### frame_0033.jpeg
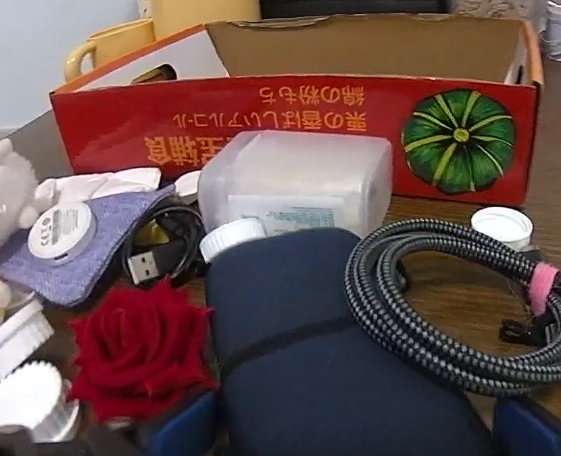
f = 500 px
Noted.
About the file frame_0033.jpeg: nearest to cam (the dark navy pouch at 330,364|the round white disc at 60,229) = the dark navy pouch
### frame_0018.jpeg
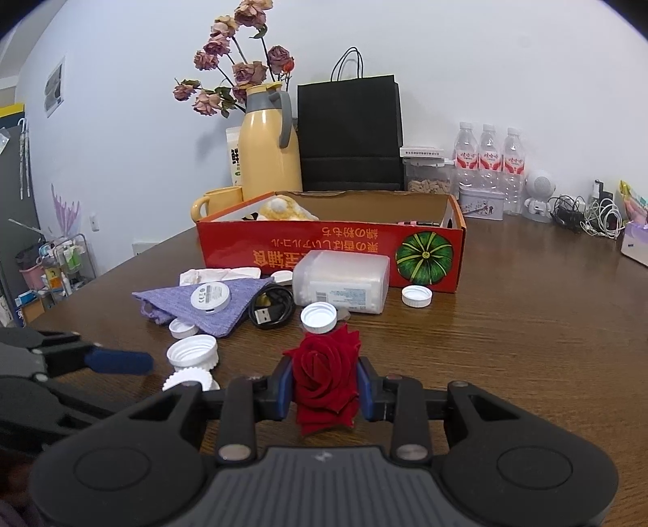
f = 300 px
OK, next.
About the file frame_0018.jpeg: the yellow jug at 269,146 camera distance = 57.0 cm
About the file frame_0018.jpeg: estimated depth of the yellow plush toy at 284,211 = 38.3 cm
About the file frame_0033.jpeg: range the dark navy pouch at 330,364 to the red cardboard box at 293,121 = 16.3 cm
